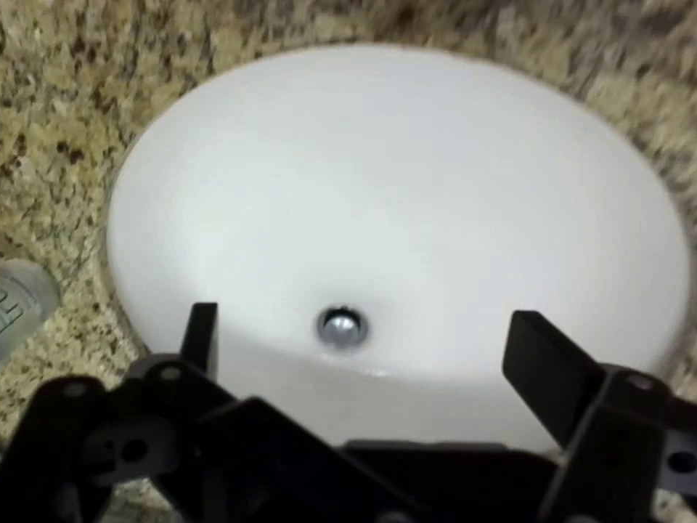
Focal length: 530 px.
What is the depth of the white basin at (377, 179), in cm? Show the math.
True size ~ 40.6 cm
Opposite edges: (107, 235), (690, 256)
Size in the image = sqrt((690 - 107)**2 + (256 - 235)**2) = 583 px
Depth = focal length * true size / size in the image = 530 * 40.6 / 583 = 36.9 cm
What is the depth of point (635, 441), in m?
0.089
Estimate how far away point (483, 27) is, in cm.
30.2
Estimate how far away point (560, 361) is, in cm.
13.2
